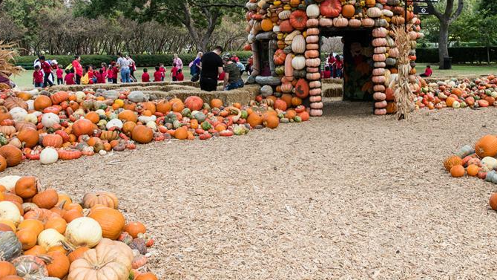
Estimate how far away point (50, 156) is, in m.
6.703
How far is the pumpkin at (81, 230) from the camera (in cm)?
322.9
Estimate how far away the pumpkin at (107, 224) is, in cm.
353.5
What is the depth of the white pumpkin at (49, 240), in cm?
314.3
